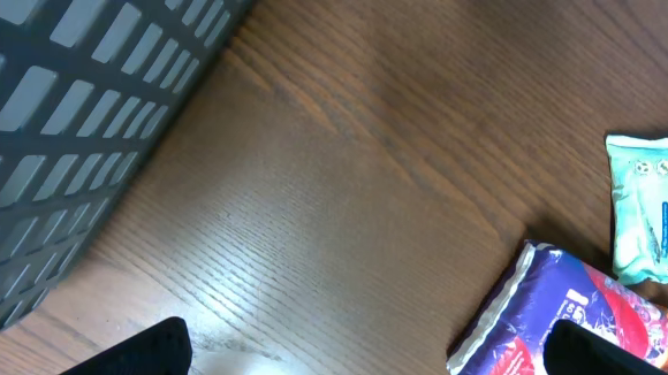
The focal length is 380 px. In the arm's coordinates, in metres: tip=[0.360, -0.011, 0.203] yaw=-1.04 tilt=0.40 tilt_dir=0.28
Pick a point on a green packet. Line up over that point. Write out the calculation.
Green packet: pixel (663, 167)
Where the gripper would land: (336, 231)
Gap right in the image ≈ 0.266 m
Gap up in the image ≈ 0.056 m
Image right, in the arm's axes = (cos(yaw), sin(yaw)) = (cos(-1.04), sin(-1.04)) = (0.506, -0.862)
Image up, in the arm's axes = (-sin(yaw), cos(yaw)) = (0.862, 0.506)
Move = gap right × image right + gap up × image up = 0.266 × (0.506, -0.862) + 0.056 × (0.862, 0.506) = (0.183, -0.201) m
Goal = tip + move = (0.360, -0.011) + (0.183, -0.201) = (0.543, -0.212) m
Length of the move = √(0.183² + (-0.201)²) = 0.272 m
Already lined up (within 0.02 m)? 0.272 ≥ 0.02, so no
